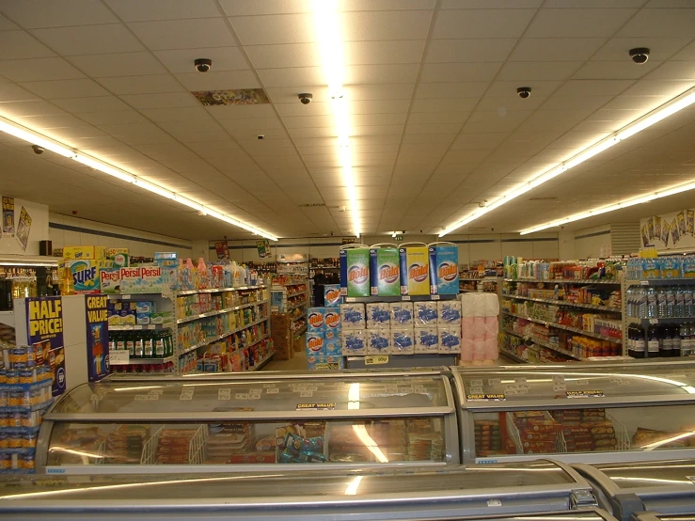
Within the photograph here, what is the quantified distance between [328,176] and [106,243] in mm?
9381

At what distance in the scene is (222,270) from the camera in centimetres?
951

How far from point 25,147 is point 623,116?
8.18m

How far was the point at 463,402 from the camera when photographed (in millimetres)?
2508

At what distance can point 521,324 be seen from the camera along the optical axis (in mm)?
12109

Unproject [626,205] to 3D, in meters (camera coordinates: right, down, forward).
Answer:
(8.26, -1.63, 15.41)

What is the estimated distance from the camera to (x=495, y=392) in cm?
262

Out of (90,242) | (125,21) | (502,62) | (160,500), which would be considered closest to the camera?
(160,500)

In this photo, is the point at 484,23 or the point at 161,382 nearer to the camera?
the point at 161,382

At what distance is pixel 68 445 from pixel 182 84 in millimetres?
3876

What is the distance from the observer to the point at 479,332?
4445mm

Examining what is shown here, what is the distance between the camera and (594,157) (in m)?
9.16

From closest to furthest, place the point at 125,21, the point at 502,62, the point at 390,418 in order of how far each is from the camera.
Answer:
the point at 390,418 < the point at 125,21 < the point at 502,62

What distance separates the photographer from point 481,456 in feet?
8.05

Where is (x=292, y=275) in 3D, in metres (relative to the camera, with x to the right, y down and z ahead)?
(-1.96, 0.52, 18.41)

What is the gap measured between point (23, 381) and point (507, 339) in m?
12.2

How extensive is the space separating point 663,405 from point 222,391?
2273 millimetres

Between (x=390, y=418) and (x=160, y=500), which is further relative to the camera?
(x=390, y=418)

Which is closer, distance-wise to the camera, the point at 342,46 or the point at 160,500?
the point at 160,500

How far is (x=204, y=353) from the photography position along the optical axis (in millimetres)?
8555

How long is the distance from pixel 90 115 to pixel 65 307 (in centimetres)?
412

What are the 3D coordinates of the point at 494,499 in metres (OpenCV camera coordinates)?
(0.36, 0.59, 1.29)

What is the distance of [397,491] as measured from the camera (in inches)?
53.4
